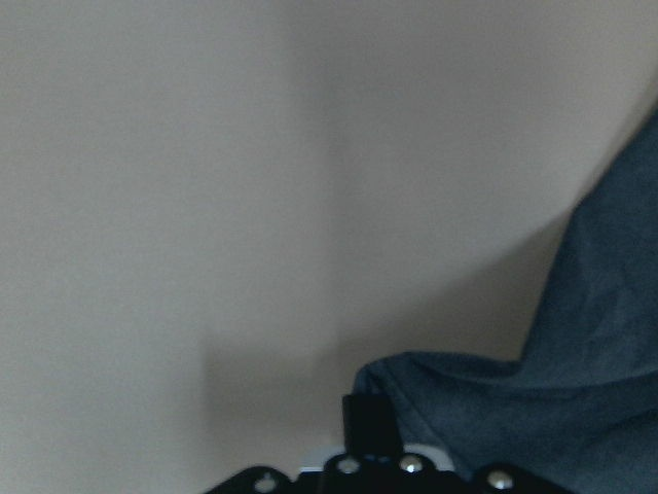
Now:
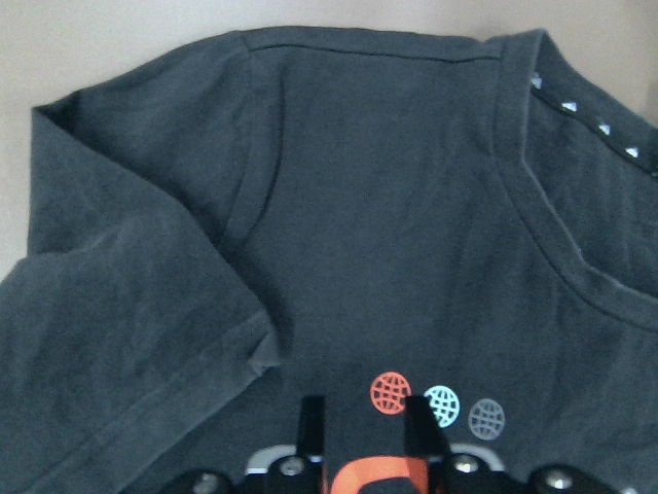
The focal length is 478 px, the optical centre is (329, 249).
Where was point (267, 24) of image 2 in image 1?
out of view
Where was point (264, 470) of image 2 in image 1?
on the gripper
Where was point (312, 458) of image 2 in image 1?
on the gripper
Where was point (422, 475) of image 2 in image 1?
on the gripper
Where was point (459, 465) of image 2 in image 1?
on the gripper
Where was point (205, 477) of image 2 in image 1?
on the gripper
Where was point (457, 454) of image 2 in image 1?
on the gripper
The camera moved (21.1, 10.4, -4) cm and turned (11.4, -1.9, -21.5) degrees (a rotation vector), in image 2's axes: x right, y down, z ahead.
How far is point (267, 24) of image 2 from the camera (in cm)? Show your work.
Match in image 1: out of view, so can't triangulate
Estimated depth: about 23.4 cm
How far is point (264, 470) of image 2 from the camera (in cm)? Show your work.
Match in image 1: it moves with the camera, so can't triangulate
Estimated depth: about 11.0 cm
